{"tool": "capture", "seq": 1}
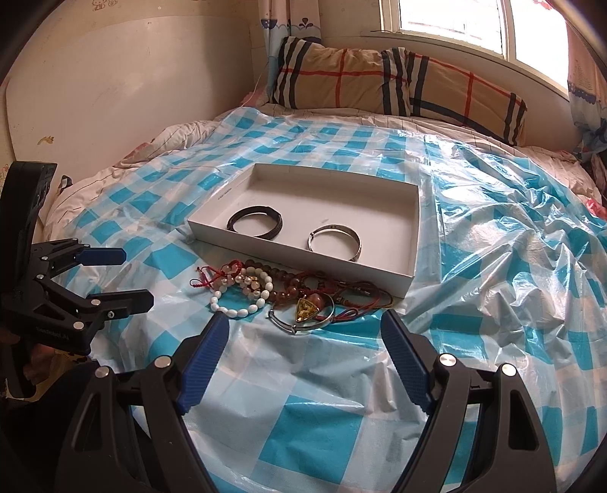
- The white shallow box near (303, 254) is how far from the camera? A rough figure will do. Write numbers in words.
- twenty-four centimetres
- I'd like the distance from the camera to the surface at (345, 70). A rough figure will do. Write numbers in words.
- seventy-five centimetres
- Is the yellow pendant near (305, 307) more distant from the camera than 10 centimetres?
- yes
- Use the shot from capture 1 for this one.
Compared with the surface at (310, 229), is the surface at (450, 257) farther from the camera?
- no
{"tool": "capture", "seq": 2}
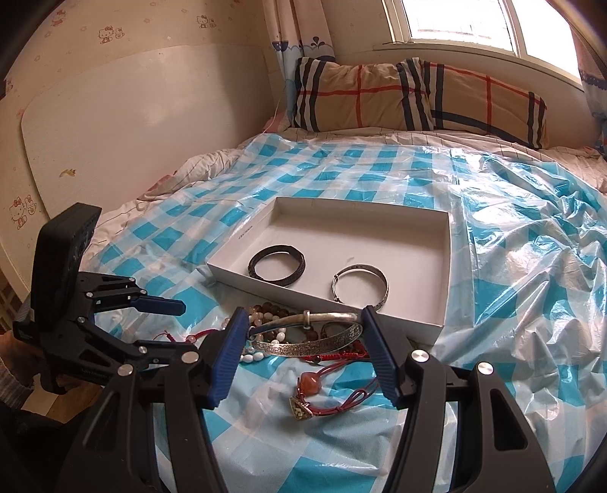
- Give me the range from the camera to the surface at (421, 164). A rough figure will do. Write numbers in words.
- fifty-two centimetres
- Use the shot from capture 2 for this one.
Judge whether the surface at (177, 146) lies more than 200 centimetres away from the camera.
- no
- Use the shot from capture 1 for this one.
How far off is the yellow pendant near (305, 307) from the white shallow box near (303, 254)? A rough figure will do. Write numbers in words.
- six centimetres
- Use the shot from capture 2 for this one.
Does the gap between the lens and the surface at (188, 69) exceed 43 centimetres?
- yes
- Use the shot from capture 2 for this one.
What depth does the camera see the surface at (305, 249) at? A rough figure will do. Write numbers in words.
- thirty-three centimetres
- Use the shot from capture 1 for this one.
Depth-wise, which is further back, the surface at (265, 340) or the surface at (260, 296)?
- the surface at (260, 296)
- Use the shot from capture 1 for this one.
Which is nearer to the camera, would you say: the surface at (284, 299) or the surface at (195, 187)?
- the surface at (284, 299)
